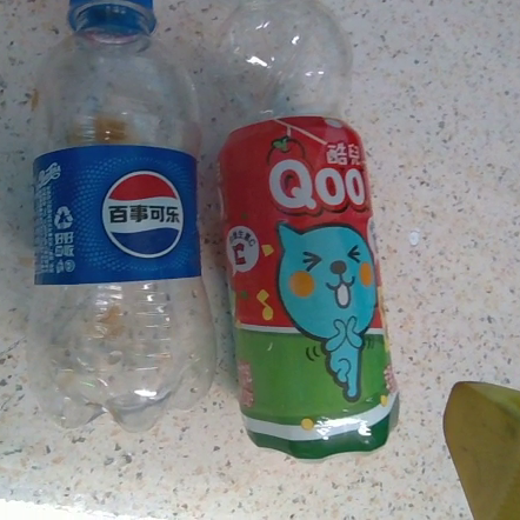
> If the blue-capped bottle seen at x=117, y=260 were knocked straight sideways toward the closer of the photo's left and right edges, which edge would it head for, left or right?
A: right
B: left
B
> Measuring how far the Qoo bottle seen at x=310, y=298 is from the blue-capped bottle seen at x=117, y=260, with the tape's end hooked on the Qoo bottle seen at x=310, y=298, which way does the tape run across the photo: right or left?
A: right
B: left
B
